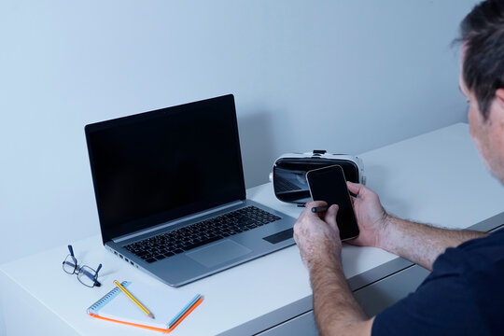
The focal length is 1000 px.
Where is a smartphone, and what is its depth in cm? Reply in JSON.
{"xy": [334, 195], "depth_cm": 189.1}
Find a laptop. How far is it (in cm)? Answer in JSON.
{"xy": [180, 193], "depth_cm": 197.8}
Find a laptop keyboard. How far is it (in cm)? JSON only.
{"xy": [201, 234], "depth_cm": 191.3}
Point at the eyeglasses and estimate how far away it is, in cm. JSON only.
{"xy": [81, 271], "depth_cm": 180.8}
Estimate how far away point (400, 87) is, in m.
2.502
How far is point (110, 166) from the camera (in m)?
1.877
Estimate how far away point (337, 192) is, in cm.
189.4
